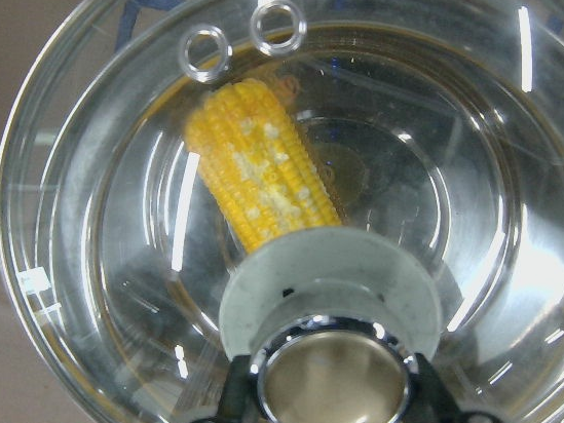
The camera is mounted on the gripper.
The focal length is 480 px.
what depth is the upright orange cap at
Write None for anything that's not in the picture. None
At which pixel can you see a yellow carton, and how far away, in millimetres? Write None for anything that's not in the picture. None
